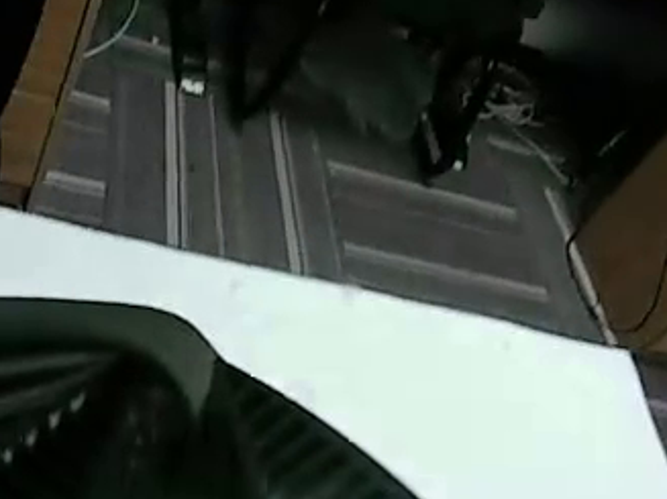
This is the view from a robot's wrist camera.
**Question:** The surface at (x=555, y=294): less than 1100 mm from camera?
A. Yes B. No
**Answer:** B. No

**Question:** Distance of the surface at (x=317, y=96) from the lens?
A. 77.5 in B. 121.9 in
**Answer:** A. 77.5 in

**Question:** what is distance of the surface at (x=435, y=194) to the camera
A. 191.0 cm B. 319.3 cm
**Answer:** A. 191.0 cm

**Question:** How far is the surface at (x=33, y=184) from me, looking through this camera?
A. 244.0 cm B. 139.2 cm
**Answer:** B. 139.2 cm

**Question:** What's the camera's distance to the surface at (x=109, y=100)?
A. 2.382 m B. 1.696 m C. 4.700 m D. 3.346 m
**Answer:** B. 1.696 m

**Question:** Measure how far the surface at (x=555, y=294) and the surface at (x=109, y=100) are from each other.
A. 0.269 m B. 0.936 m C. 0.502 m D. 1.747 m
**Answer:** B. 0.936 m

